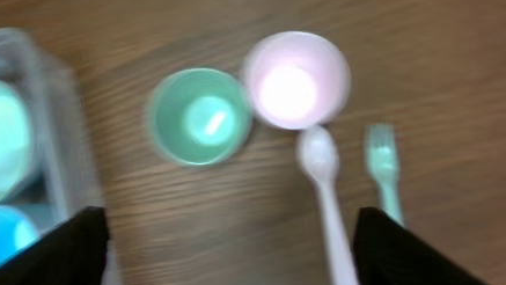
Tell me if the white spoon seen at (x=316, y=148) is further right than the fingers.
=> yes
On which side, left or right, of the fingers is the teal cup seen at (x=198, y=115)?
=> left
What forward advance puts the fingertips level with the teal cup seen at (x=198, y=115)? [centimetres] No need to be exact.
=> 26 cm
How far away along the pointing direction is the white spoon seen at (x=316, y=148) from the gripper fingertips? [centimetres] No need to be exact.
=> 23 cm
